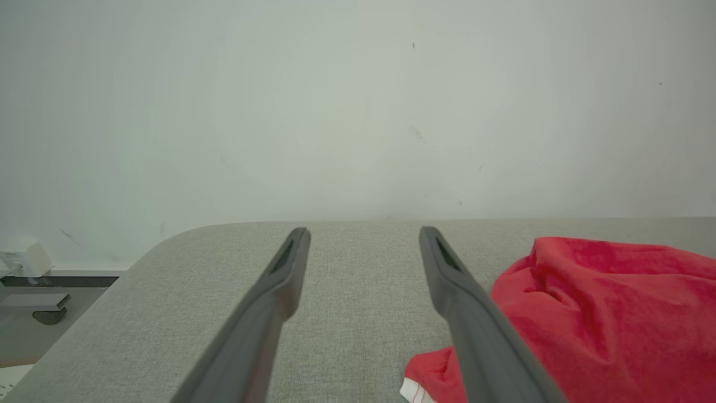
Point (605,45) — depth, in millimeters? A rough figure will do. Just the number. 528
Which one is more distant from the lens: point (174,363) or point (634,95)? point (634,95)
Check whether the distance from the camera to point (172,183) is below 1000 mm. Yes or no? yes
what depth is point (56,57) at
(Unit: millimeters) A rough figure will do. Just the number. 499
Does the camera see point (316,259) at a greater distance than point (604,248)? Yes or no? yes
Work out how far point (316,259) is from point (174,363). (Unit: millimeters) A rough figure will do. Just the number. 154
